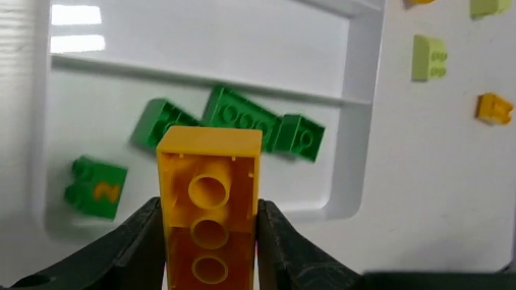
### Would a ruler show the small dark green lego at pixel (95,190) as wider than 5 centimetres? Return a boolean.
False

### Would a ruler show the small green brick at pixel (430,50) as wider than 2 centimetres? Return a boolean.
True

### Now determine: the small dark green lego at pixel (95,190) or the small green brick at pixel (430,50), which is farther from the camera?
small green brick

